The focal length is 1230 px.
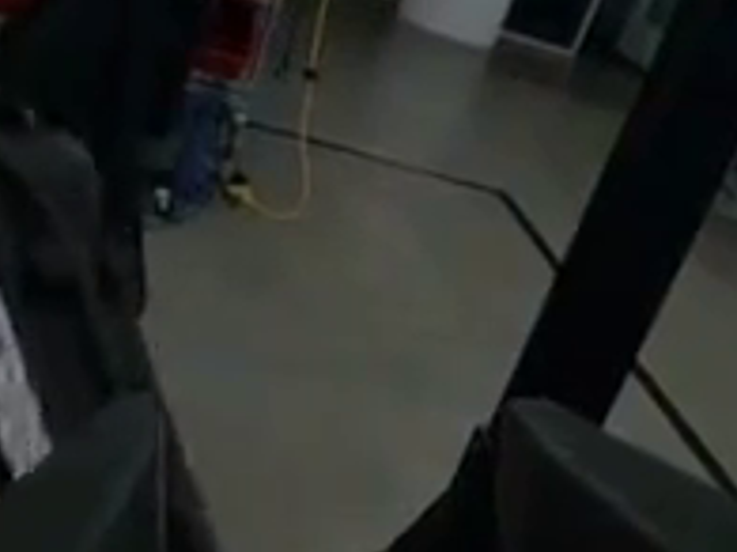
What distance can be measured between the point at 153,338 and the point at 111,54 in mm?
1354

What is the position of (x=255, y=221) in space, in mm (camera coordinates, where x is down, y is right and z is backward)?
(-184, -389, -4072)

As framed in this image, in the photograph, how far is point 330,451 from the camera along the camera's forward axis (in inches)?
114.56

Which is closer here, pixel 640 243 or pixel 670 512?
pixel 670 512

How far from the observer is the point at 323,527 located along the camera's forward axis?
2.625 metres

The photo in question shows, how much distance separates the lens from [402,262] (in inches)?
165.07

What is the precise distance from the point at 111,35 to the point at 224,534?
3.554ft

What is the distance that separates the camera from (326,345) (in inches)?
134.08

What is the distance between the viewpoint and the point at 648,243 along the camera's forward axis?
498mm

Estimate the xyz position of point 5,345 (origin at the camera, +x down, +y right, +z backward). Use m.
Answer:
(0.018, -0.094, -0.307)

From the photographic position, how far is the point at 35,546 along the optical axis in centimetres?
7.4

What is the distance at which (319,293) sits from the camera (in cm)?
373.8

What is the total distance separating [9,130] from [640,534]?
0.966 ft

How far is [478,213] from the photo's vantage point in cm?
502.6

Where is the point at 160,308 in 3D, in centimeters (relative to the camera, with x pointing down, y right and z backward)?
(8.6, -56.5, -325.3)

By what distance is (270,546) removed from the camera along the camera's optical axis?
249.8 cm

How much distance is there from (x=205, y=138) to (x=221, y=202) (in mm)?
257

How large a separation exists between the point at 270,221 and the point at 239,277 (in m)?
0.540

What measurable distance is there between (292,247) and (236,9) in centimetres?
80.2
